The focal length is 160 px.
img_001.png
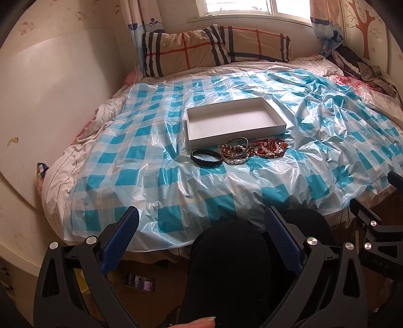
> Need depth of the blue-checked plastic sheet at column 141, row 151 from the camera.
The depth is 17.6 inches.
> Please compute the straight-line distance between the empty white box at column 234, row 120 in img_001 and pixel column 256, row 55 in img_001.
Straight line: 33.5 inches.
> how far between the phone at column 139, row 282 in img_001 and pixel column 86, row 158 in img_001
About 24.2 inches apart.
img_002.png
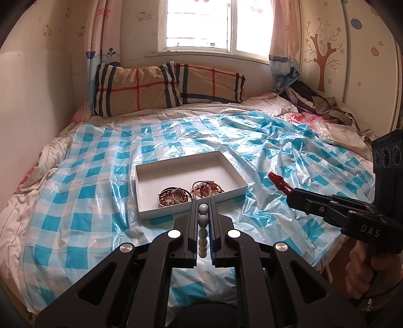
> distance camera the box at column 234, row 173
It's about 18.6 inches away.
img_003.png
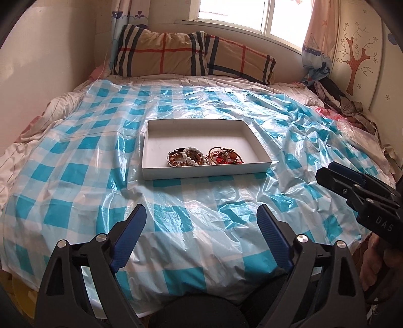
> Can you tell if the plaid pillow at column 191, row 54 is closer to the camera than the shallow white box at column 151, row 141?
Nope
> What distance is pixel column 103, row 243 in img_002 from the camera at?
Pixel column 103, row 243 in img_002 sits about 10.2 inches away.
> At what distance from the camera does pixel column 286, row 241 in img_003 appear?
Somewhere near 2.8 inches.
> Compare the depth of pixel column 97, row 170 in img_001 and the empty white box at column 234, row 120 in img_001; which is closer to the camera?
Pixel column 97, row 170 in img_001 is the nearer one.
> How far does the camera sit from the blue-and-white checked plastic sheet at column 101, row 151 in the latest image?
12.8 inches or so.
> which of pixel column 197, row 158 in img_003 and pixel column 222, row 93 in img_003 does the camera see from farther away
Pixel column 222, row 93 in img_003 is the farther one.
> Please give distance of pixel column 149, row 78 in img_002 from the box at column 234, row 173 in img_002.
About 34.8 inches apart.
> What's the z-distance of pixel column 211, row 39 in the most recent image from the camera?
I'd say 33.0 inches.
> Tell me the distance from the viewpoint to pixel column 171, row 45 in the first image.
About 34.2 inches from the camera.
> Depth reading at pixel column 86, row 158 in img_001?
17.7 inches from the camera.
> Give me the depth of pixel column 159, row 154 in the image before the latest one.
Looks like 22.8 inches.
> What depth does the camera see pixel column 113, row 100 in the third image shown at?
Roughly 22.5 inches.
